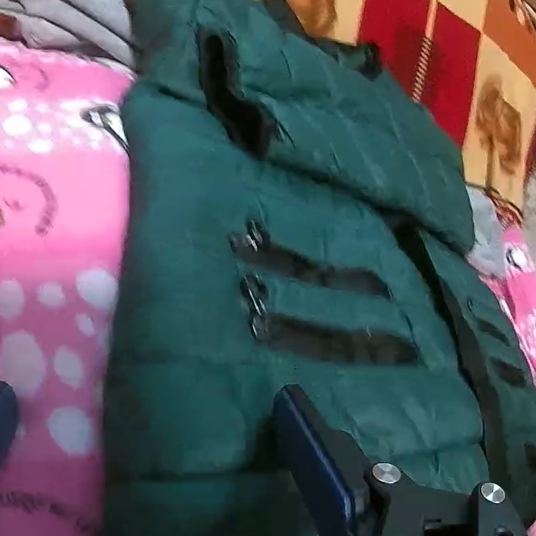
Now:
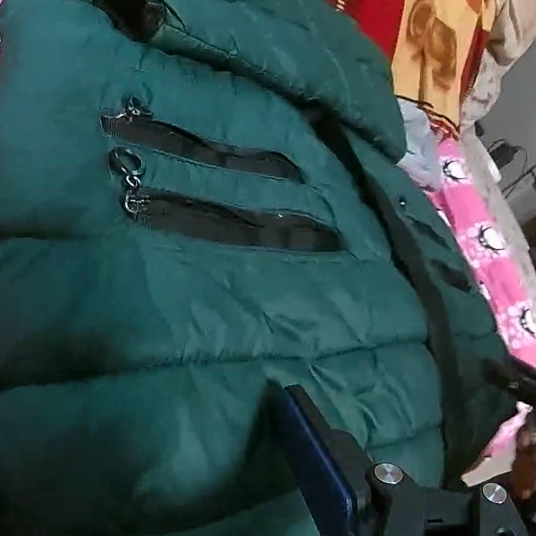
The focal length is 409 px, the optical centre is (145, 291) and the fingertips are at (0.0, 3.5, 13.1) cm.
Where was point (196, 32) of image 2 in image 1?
[303, 148]
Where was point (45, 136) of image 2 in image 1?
[187, 261]
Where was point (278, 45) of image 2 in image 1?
[370, 156]
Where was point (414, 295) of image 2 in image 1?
[473, 399]
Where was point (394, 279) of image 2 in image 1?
[457, 386]
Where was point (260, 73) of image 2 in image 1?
[355, 188]
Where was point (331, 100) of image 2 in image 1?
[413, 208]
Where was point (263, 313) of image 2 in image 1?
[354, 422]
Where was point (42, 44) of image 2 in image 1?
[172, 158]
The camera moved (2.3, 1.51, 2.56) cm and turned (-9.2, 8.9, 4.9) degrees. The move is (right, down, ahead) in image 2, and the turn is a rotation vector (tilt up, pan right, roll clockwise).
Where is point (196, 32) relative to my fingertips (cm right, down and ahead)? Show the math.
Match in image 1: (303, 148)
Lens distortion: too large to triangulate
Estimated depth ~ 19.0 cm
Right of the camera ~ 2.8 cm
Down from the camera ~ -14.2 cm
Offset = (right, down, depth) - fingertips = (2.8, -14.2, 19.0) - (0.0, 3.5, 13.1) = (2.8, -17.7, 5.9) cm
Between the fingers? no
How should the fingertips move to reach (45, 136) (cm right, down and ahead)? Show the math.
Match in image 1: (187, 261)
Lens distortion: too large to triangulate
Estimated depth ~ 12.5 cm
Right of the camera ~ -3.3 cm
Down from the camera ~ -5.1 cm
Offset = (right, down, depth) - fingertips = (-3.3, -5.1, 12.5) - (0.0, 3.5, 13.1) = (-3.3, -8.6, -0.6) cm
Between the fingers? no
